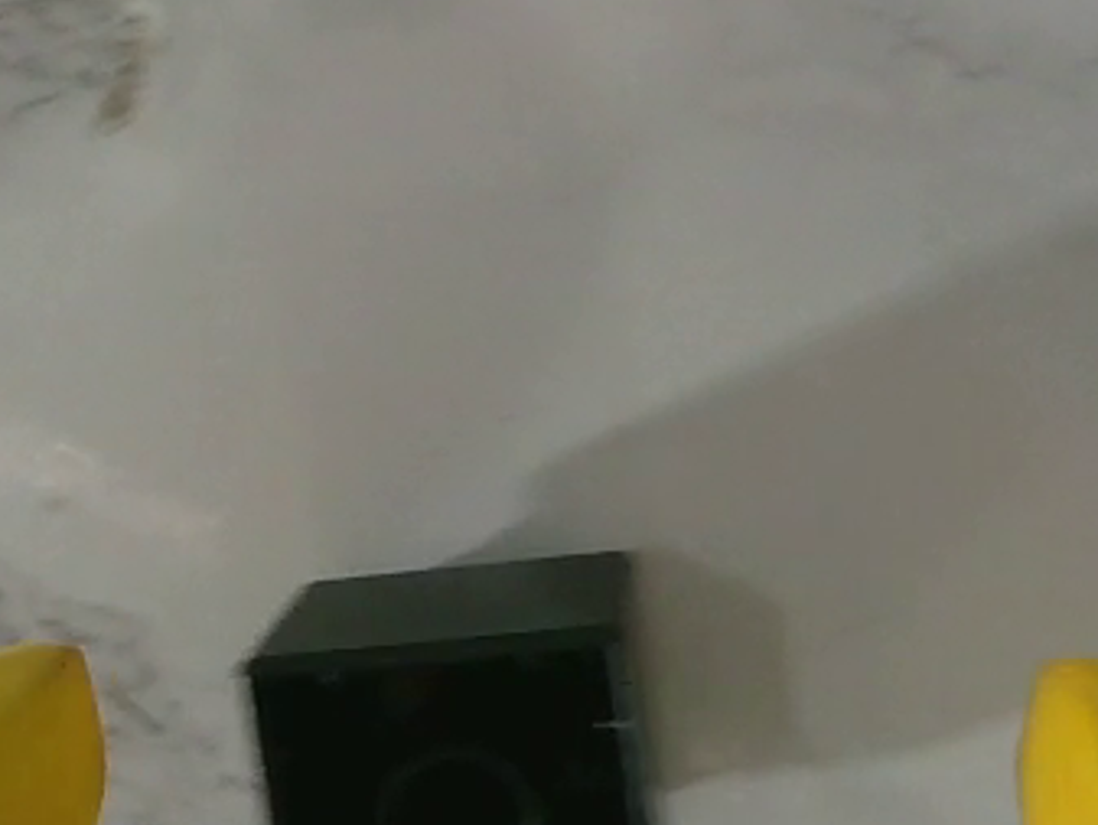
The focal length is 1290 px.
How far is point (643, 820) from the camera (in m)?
0.100
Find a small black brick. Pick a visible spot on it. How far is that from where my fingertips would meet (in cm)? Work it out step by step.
Where the fingertips would meet: at (561, 721), depth ≈ 9.3 cm
Small black brick: at (464, 820), depth ≈ 10.3 cm
Ahead = object depth − fingertip depth = 10.3 − 9.3 = 1.0 cm
Right of the fingertips ≈ -0.8 cm
Down from the fingertips ≈ 1.2 cm
Straight-line distance = √(ahead² + right² + down²) = √(1.0² + (-0.8)² + 1.2²) = 1.8 cm
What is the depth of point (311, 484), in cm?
12.4
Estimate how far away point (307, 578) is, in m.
0.125
